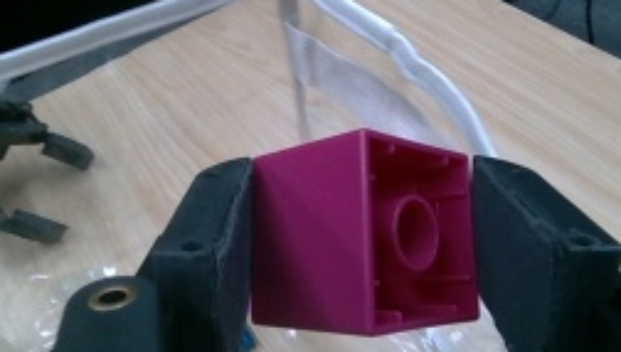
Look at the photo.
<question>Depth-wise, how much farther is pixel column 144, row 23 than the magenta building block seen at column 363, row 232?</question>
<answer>Around 14.9 cm, I think.</answer>
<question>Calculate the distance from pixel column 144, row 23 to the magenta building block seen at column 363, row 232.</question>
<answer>I'd say 18.7 cm.</answer>
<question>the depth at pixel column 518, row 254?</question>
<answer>I'd say 8.2 cm.</answer>
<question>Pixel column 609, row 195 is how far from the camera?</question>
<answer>It's about 39.6 cm away.</answer>
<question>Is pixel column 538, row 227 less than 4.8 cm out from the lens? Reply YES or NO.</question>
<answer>NO</answer>
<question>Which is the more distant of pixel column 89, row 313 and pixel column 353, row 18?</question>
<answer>Pixel column 353, row 18 is farther.</answer>
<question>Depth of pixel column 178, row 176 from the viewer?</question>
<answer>The depth is 45.3 cm.</answer>
